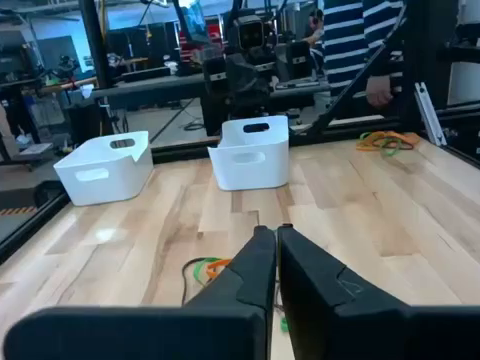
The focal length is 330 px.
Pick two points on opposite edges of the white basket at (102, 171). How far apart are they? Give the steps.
Actual span ~ 17.5 cm
Opposite edges: (59, 176), (151, 162)
Span in the image = sqrt((151 - 59)**2 + (176 - 162)**2) = 93 px
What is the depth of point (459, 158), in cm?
57.0
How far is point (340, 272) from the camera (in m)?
0.072
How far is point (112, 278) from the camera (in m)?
0.386
